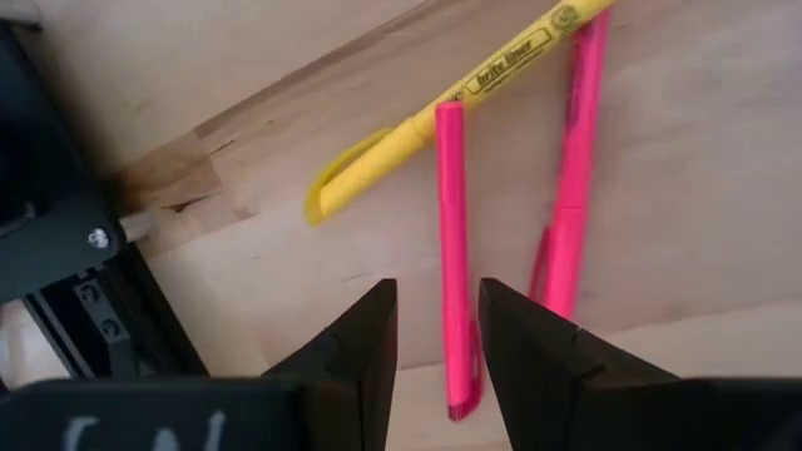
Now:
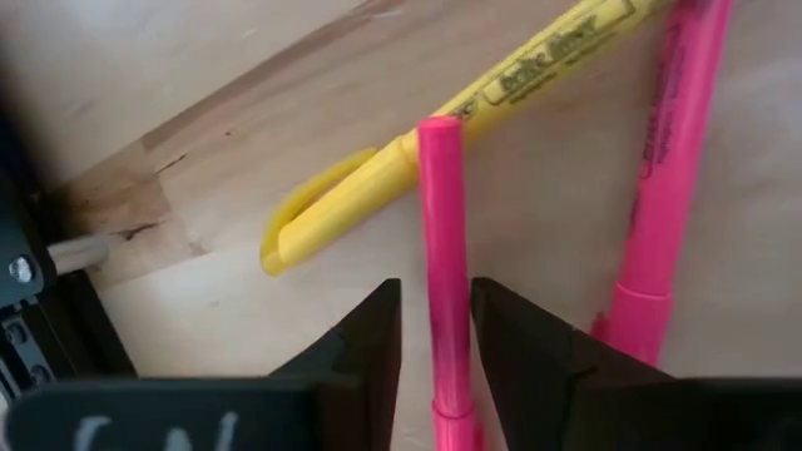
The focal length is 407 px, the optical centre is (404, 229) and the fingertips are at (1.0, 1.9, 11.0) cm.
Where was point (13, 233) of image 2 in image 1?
[89, 208]
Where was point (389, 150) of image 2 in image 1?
[403, 127]
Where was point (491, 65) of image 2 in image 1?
[470, 69]
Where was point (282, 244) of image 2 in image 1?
[323, 199]
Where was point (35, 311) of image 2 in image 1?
[103, 275]
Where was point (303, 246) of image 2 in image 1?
[339, 200]
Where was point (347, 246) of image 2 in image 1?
[371, 200]
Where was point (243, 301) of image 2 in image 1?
[282, 251]
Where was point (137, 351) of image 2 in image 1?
[182, 306]
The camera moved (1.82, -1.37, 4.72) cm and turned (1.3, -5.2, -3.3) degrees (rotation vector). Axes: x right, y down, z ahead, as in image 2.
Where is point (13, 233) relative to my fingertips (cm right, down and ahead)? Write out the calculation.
In image 1: (89, 208)
Lens distortion: small
Without the rotation = (89, 208) rotated by (-1.3, 5.2, 3.3) degrees = (146, 202)
Shift in x = 146 − 13 = 133 px
Pixels from centre = 146 − 404 = -258 px
Depth = (focal length × move right − pixels from centre × move ahead) / shift = (407 × 1.82 − (-258) × 4.72) / 133 = (740.74 − (-1217.76)) / 133 = 1958.5 / 133 = 14.7 cm
Right of the camera ≈ -14.3 cm
Down from the camera ≈ 0.2 cm
Offset = (right, down, depth) − fingertips = (-14.3, 0.2, 14.7) − (1.0, 1.9, 11.0) = (-15.3, -1.7, 3.7) cm
Between the fingers? no
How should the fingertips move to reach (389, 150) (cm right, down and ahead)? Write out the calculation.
In image 1: (403, 127)
Lens distortion: small
Without the rotation = (403, 127) rotated by (-1.3, 5.2, 3.3) degrees = (446, 137)
Shift in x = 446 − 389 = 57 px
Pixels from centre = 446 − 404 = 42 px
Depth = (focal length × move right − pixels from centre × move ahead) / shift = (407 × 1.82 − 42 × 4.72) / 57 = (740.74 − 198.24) / 57 = 542.5 / 57 = 9.5 cm
Right of the camera = (x − centre x) × depth / focal length = (389 − 404) × 9.5 / 407 = -0.4 cm
Down from the camera = (y − centre y) × depth / focal length = (150 − 229) × 9.5 / 407 = -1.8 cm
Offset = (right, down, depth) − fingertips = (-0.4, -1.8, 9.5) − (1.0, 1.9, 11.0) = (-1.4, -3.7, -1.5) cm
Between the fingers? no
